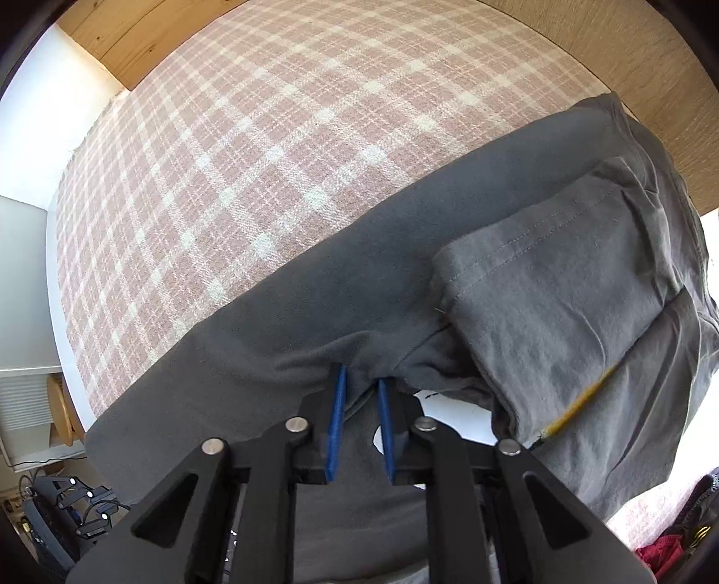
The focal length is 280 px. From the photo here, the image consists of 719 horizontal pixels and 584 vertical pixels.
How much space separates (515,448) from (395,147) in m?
0.228

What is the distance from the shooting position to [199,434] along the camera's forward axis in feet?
0.554

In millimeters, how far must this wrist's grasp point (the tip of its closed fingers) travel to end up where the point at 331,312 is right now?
43

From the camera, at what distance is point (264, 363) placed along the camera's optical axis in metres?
0.160

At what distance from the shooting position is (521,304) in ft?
0.387

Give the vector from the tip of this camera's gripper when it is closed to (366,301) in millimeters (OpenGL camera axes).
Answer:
(2, 37, -21)

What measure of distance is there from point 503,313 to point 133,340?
1.225 feet

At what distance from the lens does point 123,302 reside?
0.257 meters

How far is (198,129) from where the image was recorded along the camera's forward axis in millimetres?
251

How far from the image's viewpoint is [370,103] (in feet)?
0.703

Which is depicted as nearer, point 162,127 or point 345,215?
point 345,215

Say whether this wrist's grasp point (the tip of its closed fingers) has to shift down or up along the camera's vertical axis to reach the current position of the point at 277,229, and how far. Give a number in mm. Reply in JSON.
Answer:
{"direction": "up", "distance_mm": 98}

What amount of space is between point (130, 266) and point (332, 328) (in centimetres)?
30.0

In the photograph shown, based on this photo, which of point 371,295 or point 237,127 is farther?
point 237,127

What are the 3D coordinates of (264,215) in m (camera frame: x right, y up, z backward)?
(-0.084, 0.076, -0.224)

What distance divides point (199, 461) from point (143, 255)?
0.304 meters

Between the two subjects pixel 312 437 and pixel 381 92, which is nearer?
pixel 312 437

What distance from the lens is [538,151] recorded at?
14.0 cm

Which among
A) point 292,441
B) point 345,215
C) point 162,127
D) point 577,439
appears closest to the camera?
point 292,441

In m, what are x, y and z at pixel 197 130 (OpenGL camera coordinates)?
(-0.205, 0.217, -0.251)

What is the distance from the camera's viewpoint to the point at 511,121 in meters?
0.191

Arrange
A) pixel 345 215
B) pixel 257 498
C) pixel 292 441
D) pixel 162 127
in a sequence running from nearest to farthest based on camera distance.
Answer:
1. pixel 257 498
2. pixel 292 441
3. pixel 345 215
4. pixel 162 127

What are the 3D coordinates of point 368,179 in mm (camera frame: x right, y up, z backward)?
(7, 101, -210)

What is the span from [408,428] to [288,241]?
0.180m

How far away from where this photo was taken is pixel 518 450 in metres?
0.066

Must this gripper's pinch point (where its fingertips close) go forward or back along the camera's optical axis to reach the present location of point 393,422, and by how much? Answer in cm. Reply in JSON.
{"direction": "back", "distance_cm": 4.3}

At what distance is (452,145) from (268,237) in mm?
178
